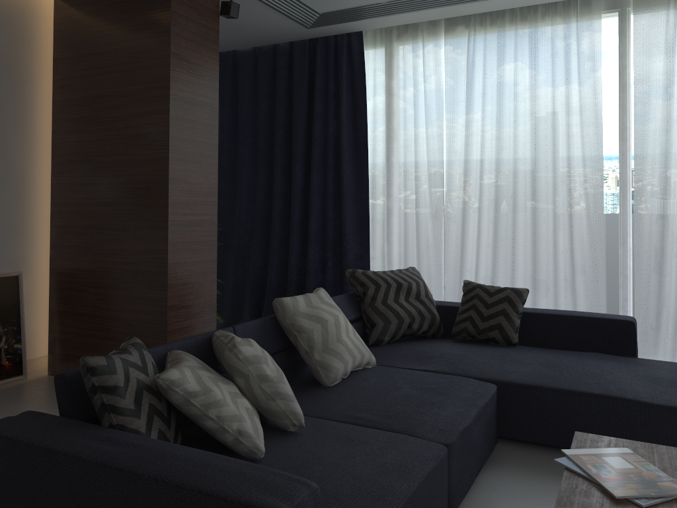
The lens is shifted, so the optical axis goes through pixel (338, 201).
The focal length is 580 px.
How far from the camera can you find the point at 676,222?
12.2 feet

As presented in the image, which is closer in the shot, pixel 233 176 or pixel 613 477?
pixel 613 477

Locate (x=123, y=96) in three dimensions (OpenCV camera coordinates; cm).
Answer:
(-134, -65, 364)

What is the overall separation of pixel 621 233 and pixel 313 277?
233 centimetres

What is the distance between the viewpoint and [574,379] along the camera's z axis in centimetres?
274

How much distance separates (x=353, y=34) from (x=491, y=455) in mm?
3318

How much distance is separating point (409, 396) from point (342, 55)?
3.07 meters

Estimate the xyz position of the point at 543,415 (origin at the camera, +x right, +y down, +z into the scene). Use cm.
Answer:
(94, 98, 268)

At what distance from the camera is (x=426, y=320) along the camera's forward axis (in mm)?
3582

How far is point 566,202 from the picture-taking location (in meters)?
4.05

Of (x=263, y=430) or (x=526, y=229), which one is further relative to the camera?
(x=526, y=229)

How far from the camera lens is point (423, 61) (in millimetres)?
4502

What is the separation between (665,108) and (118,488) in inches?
146

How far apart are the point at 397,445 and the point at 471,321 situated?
1639 mm

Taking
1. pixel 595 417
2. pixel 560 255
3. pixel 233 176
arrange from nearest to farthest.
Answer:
pixel 595 417 → pixel 560 255 → pixel 233 176

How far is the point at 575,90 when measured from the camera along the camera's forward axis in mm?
4067

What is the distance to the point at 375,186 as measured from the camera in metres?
4.70

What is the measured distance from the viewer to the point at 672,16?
3.73 meters

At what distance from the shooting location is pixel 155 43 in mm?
3525

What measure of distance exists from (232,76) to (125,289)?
7.91 feet

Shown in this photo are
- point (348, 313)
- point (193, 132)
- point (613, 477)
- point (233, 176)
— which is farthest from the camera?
point (233, 176)

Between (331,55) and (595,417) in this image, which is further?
(331,55)

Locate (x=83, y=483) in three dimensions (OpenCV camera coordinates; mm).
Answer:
(-606, 670, 1388)
